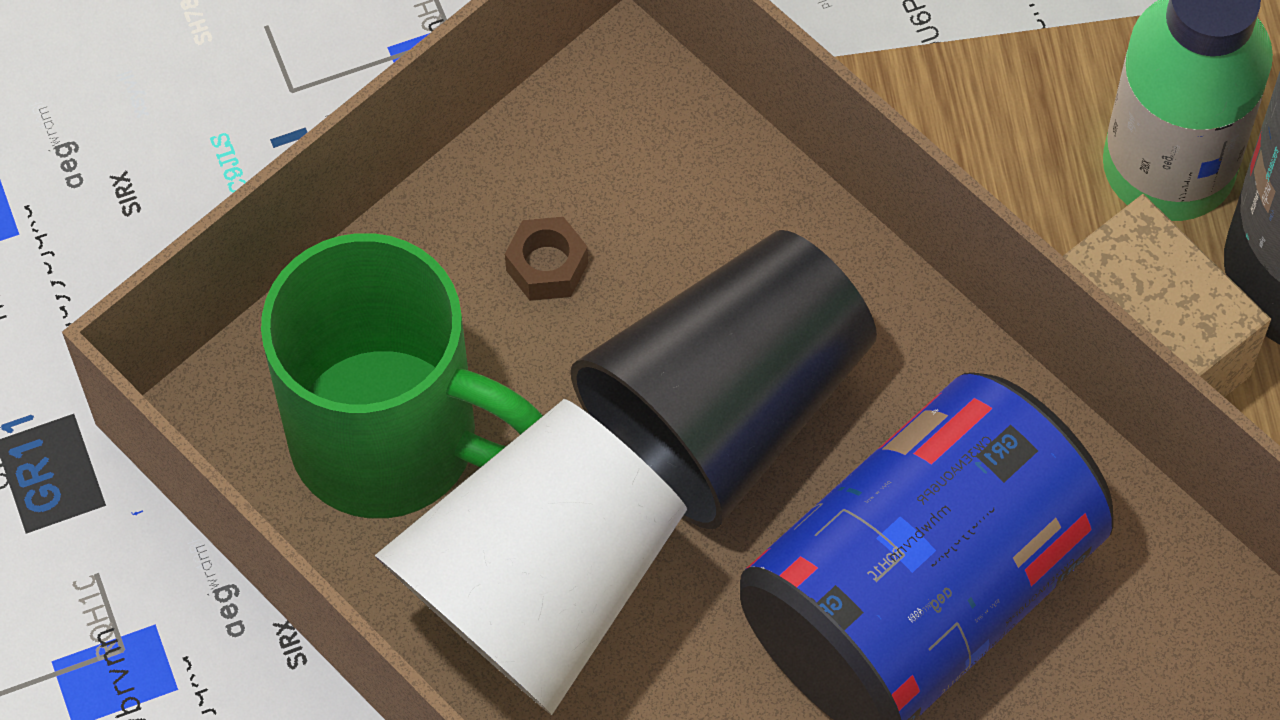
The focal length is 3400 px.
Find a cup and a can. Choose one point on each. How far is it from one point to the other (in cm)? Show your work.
Cup: pixel (540, 549), depth ≈ 107.1 cm
Can: pixel (928, 552), depth ≈ 109.3 cm
Difference in the image plane ≈ 12.4 cm
Depth difference = 109.3 - 107.1 = 2.2 cm
Total distance = sqrt(difference in the image plane^2 + depth difference^2) = sqrt(12.4^2 + 2.2^2) = 12.6 cm
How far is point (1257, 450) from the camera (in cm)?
111.5
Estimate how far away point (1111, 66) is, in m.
1.26
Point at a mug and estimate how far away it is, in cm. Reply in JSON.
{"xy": [370, 351], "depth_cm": 120.1}
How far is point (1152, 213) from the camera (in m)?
1.18
